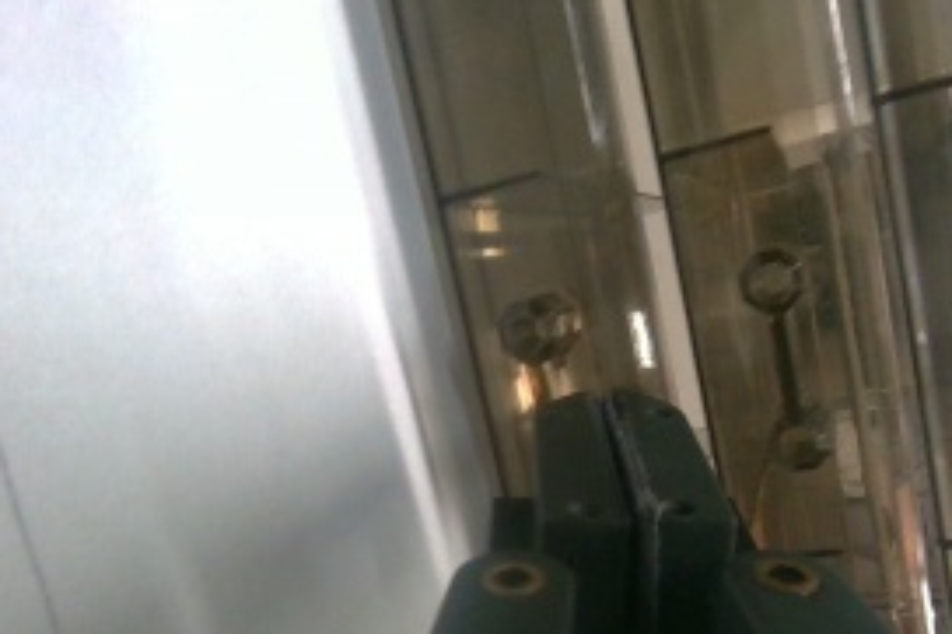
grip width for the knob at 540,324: 1.1 centimeters.
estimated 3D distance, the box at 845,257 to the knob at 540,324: 5.0 centimeters.
